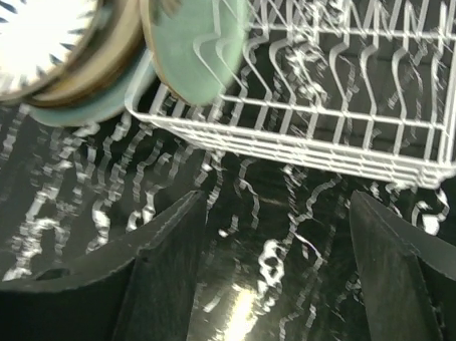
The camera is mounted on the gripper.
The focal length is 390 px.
Would the centre of the photo get closer to the rack seen at [361, 80] if the rack seen at [361, 80] were nudged slightly rightward?
[A] no
[B] yes
-> A
Which side of centre, right or left, is the only one the part of the rack seen at [361, 80] is absent from?
[A] right
[B] left
-> B
